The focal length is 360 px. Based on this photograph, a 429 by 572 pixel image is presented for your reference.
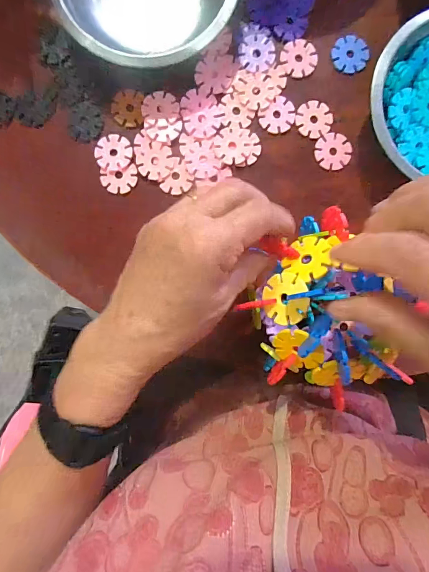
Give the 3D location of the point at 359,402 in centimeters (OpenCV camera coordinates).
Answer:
(12.9, 10.3, 32.0)

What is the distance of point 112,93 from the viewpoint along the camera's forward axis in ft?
1.011

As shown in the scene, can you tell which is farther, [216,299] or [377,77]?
[377,77]

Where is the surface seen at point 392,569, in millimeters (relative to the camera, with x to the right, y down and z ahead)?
(84, 135, 174)

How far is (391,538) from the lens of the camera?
0.187 meters

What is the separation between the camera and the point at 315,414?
0.896ft

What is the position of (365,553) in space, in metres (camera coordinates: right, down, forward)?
(0.076, 0.134, 0.183)

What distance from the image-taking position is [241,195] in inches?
8.07

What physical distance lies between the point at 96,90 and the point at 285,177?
7.11 inches

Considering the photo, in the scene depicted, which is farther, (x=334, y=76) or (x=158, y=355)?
(x=334, y=76)

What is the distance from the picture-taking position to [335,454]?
22.3cm

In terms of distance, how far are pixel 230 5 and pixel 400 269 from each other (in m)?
0.251

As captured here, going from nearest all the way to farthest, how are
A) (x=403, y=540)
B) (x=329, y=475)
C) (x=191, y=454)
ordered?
(x=403, y=540) < (x=329, y=475) < (x=191, y=454)

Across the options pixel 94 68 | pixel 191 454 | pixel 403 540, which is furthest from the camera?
pixel 94 68

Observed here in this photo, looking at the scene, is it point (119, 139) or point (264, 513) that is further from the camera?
point (119, 139)

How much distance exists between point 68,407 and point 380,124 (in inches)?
11.68

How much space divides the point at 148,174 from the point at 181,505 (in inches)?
9.72

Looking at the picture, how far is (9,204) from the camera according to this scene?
0.308m

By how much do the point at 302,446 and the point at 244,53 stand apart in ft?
1.024

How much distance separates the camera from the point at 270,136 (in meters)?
0.313

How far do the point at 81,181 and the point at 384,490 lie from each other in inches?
12.52

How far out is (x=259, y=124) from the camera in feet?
1.024

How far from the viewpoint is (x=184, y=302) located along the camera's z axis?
7.38 inches
